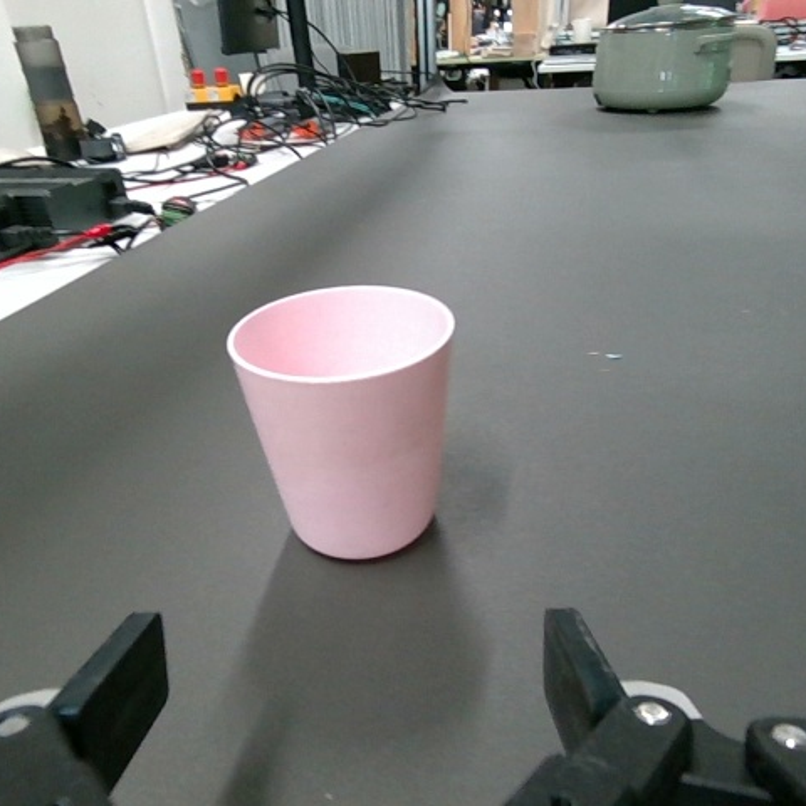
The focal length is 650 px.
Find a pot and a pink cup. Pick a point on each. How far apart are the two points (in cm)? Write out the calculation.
Pot: at (665, 54), depth ≈ 112.8 cm
Pink cup: at (348, 454), depth ≈ 20.5 cm
Difference across the image ≈ 79.8 cm
Depth difference = 112.8 − 20.5 = 92.3 cm
Straight-line distance = √(difference across the image² + depth difference²) = √(79.8² + 92.3²) = 122.0 cm
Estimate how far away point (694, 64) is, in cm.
112.9
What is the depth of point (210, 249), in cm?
60.1
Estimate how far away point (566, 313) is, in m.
0.424
